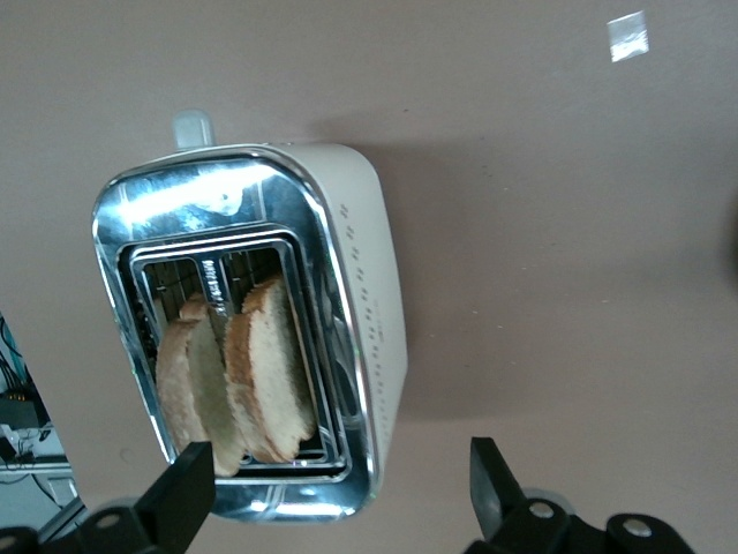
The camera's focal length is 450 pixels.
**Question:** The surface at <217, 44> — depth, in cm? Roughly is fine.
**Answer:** 39 cm.

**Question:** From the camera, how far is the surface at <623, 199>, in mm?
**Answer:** 372 mm.

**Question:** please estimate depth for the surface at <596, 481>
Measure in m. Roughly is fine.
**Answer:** 0.45 m.

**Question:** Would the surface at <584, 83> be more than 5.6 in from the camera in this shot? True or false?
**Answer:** True.

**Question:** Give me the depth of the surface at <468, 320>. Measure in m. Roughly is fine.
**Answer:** 0.43 m.

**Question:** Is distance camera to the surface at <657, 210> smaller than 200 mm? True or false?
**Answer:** False.

